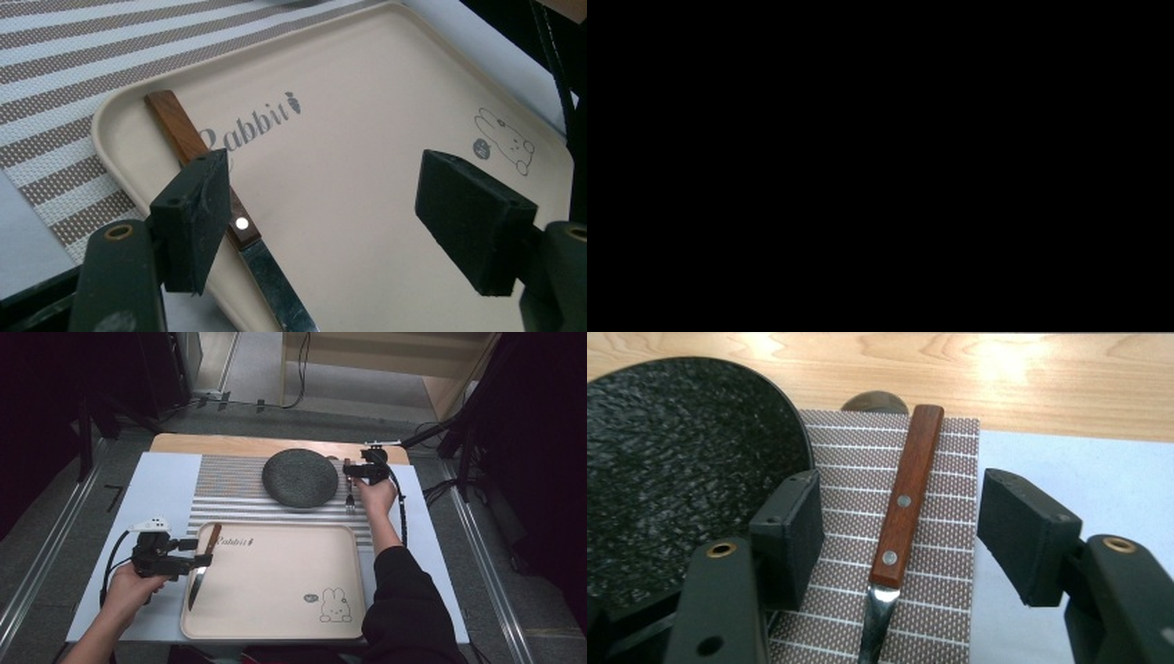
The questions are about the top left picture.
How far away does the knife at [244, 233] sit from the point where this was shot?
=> Roughly 14.0 centimetres from the viewpoint.
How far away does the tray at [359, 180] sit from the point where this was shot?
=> Roughly 20.2 centimetres from the viewpoint.
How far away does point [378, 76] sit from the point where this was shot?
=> Roughly 27.9 centimetres from the viewpoint.
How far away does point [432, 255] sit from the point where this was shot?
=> Roughly 19.1 centimetres from the viewpoint.
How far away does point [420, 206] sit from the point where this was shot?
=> Roughly 10.4 centimetres from the viewpoint.
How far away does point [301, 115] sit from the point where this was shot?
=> Roughly 21.3 centimetres from the viewpoint.
